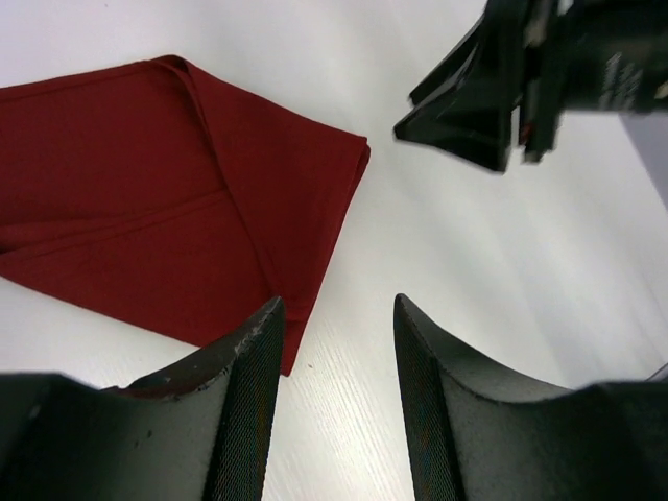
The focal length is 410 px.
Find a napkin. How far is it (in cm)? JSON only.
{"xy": [158, 199], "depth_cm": 35.4}
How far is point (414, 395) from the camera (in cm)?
10.8
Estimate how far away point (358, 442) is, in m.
0.37
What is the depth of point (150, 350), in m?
0.33
